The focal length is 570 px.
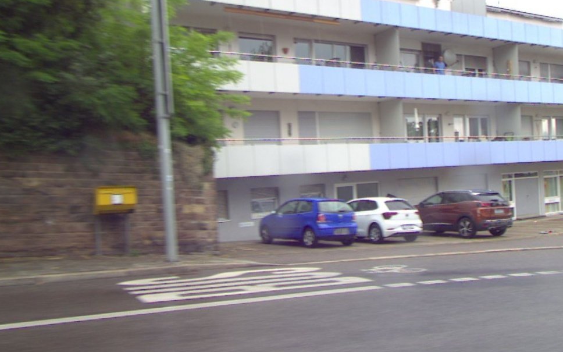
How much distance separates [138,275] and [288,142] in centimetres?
1294

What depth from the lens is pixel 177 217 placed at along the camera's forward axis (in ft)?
45.4

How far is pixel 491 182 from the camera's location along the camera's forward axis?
28277 millimetres

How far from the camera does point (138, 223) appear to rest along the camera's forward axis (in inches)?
527

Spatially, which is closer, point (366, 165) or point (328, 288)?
point (328, 288)

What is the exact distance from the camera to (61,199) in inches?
495

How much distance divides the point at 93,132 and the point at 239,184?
27.2 feet

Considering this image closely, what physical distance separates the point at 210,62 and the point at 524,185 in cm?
2027

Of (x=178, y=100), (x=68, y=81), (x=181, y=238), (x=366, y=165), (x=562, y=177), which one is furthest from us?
(x=562, y=177)

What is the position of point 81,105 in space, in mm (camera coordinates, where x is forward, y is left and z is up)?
(12664, 4355, 1480)

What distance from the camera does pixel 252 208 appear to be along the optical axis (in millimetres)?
21387

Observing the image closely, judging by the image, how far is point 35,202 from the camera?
12296 mm

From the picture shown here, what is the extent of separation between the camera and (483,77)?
85.1ft

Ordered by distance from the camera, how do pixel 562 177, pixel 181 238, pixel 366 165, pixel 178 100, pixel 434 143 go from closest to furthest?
pixel 181 238 < pixel 178 100 < pixel 366 165 < pixel 434 143 < pixel 562 177

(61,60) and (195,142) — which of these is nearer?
(61,60)

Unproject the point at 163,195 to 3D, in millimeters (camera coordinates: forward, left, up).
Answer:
(11510, 2346, -378)

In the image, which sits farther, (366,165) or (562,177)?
(562,177)

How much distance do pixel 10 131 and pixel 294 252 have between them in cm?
660

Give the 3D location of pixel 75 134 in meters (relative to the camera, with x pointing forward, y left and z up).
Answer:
(12.66, 4.48, 0.86)

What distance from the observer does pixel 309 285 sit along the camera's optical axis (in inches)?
346

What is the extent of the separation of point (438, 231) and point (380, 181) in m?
4.18

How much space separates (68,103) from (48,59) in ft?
3.17

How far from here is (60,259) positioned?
1093 cm
